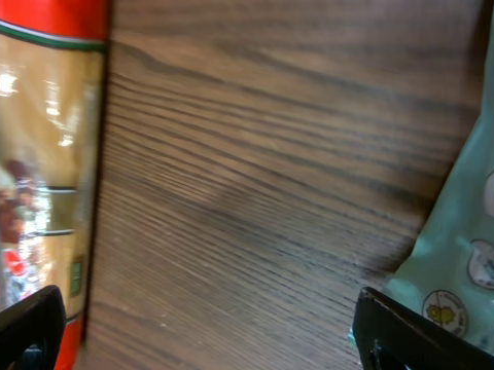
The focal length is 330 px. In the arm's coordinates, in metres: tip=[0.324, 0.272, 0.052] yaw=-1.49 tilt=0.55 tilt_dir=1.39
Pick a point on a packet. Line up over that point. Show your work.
Packet: at (465, 282)
Going straight down, the gripper lands at: (280, 229)
Error right in the image ≈ 0.066 m
Error up in the image ≈ -0.003 m
Image right, in the arm's axes = (cos(yaw), sin(yaw)) = (cos(-1.49), sin(-1.49)) = (0.081, -0.997)
Image up, in the arm's axes = (-sin(yaw), cos(yaw)) = (0.997, 0.081)
Move = error right × image right + error up × image up = 0.066 × (0.081, -0.997) + (-0.003) × (0.997, 0.081) = (0.002, -0.066) m
Goal = tip + move = (0.324, 0.272) + (0.002, -0.066) = (0.326, 0.206) m
Length of the move = √(0.002² + (-0.066)²) = 0.066 m
Lined up before moving (within 0.02 m)? 0.066 ≥ 0.02, so no
